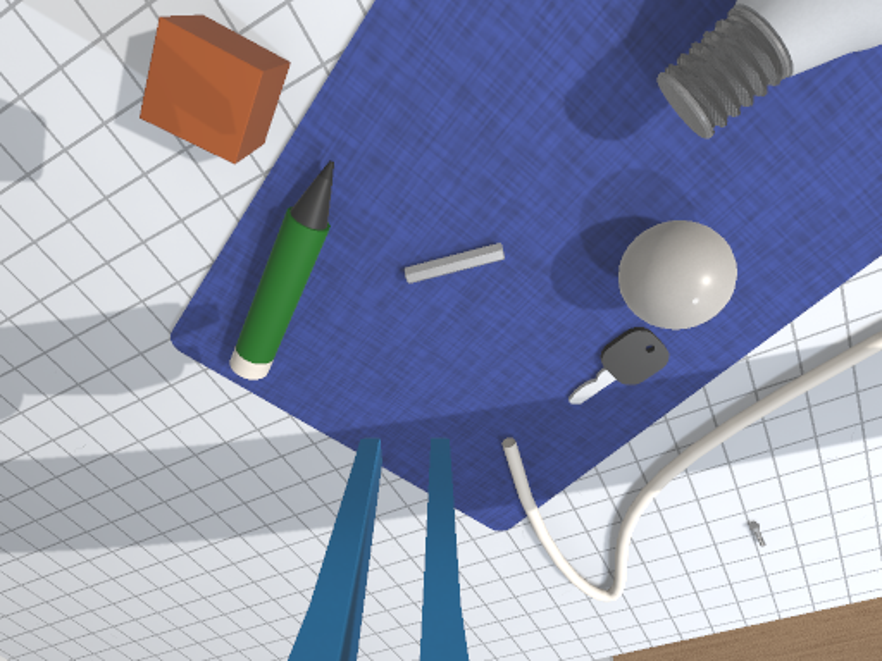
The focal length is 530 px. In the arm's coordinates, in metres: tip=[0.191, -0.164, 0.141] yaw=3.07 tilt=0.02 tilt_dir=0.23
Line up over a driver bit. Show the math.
Driver bit: pixel (455, 264)
Going straight down, the gripper lands at: (431, 247)
Error right in the picture ≈ 0.009 m
Error up in the picture ≈ -0.005 m
Picture right, in the arm's axes = (cos(yaw), sin(yaw)) = (cos(3.07), sin(3.07)) = (-0.997, 0.072)
Picture up, in the arm's axes = (-sin(yaw), cos(yaw)) = (-0.072, -0.997)
Move = error right × picture right + error up × picture up = 0.009 × (-0.997, 0.072) + (-0.005) × (-0.072, -0.997) = (-0.009, 0.006) m
Goal = tip + move = (0.191, -0.164) + (-0.009, 0.006) = (0.182, -0.158) m
Distance to move = √((-0.009)² + 0.006²) = 0.011 m
Lined up already (within 0.02 m)? 0.011 < 0.02, so yes
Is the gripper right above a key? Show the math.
Key: pixel (626, 362)
Going straight down, the gripper lands at: (431, 247)
Error right in the picture ≈ 0.085 m
Error up in the picture ≈ -0.054 m
Picture right, in the arm's axes = (cos(yaw), sin(yaw)) = (cos(3.07), sin(3.07)) = (-0.997, 0.072)
Picture up, in the arm's axes = (-sin(yaw), cos(yaw)) = (-0.072, -0.997)
Move = error right × picture right + error up × picture up = 0.085 × (-0.997, 0.072) + (-0.054) × (-0.072, -0.997) = (-0.081, 0.060) m
Goal = tip + move = (0.191, -0.164) + (-0.081, 0.060) = (0.110, -0.104) m
Distance to move = √((-0.081)² + 0.060²) = 0.101 m
Lined up (within 0.02 m)? 0.101 ≥ 0.02, so no
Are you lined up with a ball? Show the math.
Ball: pixel (677, 274)
Going straight down, the gripper lands at: (431, 247)
Error right in the picture ≈ 0.084 m
Error up in the picture ≈ 0.005 m (as if seen from straight overhead; perspective puts the point's pixel below the landing spot)
Picture right, in the arm's axes = (cos(yaw), sin(yaw)) = (cos(3.07), sin(3.07)) = (-0.997, 0.072)
Picture up, in the arm's axes = (-sin(yaw), cos(yaw)) = (-0.072, -0.997)
Move = error right × picture right + error up × picture up = 0.084 × (-0.997, 0.072) + 0.005 × (-0.072, -0.997) = (-0.084, 0.001) m
Goal = tip + move = (0.191, -0.164) + (-0.084, 0.001) = (0.107, -0.163) m
Distance to move = √((-0.084)² + 0.001²) = 0.084 m
Lined up (within 0.02 m)? 0.084 ≥ 0.02, so no
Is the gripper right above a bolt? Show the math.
Bolt: pixel (757, 532)
Going straight down, the gripper lands at: (431, 247)
Error right in the picture ≈ 0.176 m
Error up in the picture ≈ -0.170 m
Picture right, in the arm's axes = (cos(yaw), sin(yaw)) = (cos(3.07), sin(3.07)) = (-0.997, 0.072)
Picture up, in the arm's axes = (-sin(yaw), cos(yaw)) = (-0.072, -0.997)
Move = error right × picture right + error up × picture up = 0.176 × (-0.997, 0.072) + (-0.170) × (-0.072, -0.997) = (-0.163, 0.182) m
Goal = tip + move = (0.191, -0.164) + (-0.163, 0.182) = (0.028, 0.018) m
Distance to move = √((-0.163)² + 0.182²) = 0.244 m
Lined up (within 0.02 m)? 0.244 ≥ 0.02, so no
